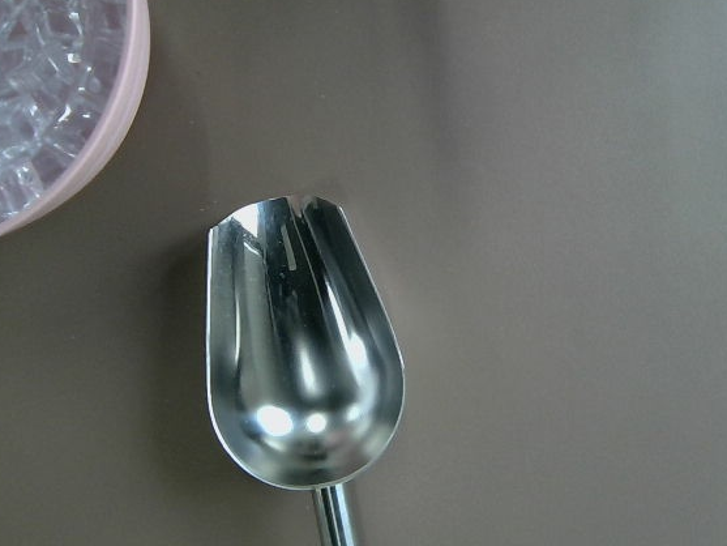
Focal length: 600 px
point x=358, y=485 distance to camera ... 0.347 m
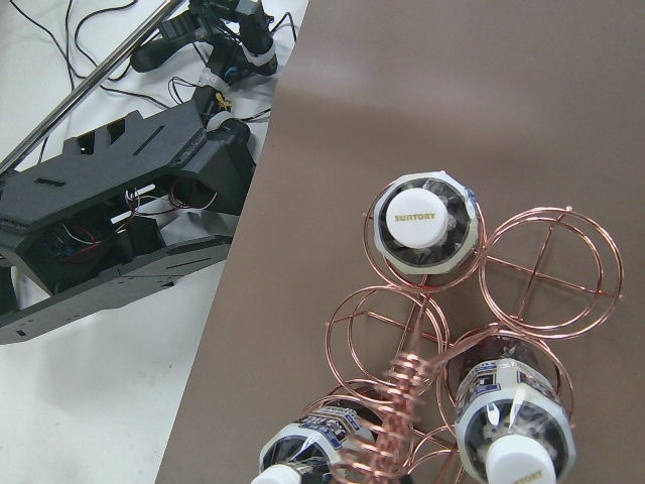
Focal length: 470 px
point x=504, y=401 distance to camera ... 0.276 m
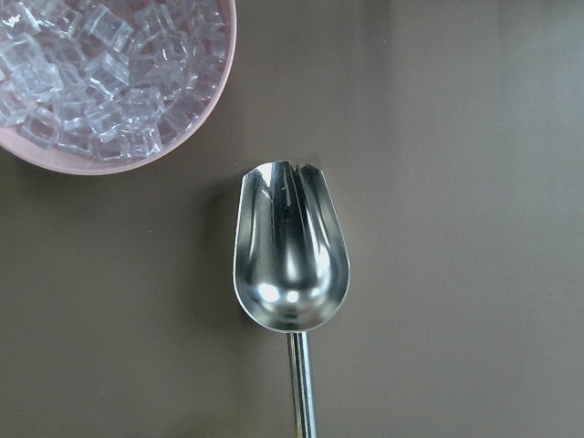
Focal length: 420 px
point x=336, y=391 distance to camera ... 0.408 m
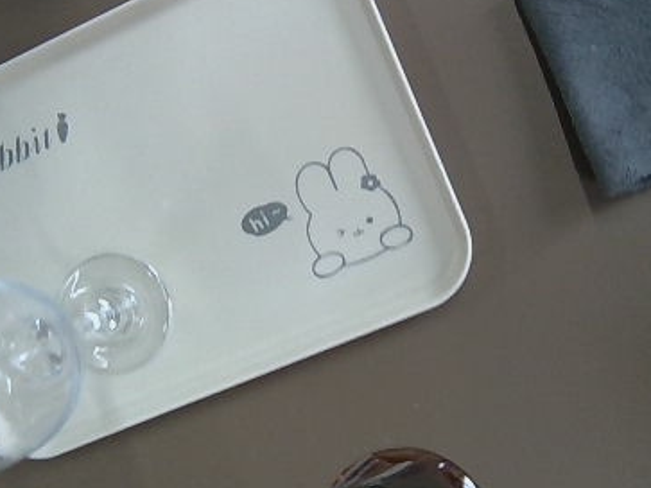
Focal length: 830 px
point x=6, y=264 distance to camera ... 0.497 m
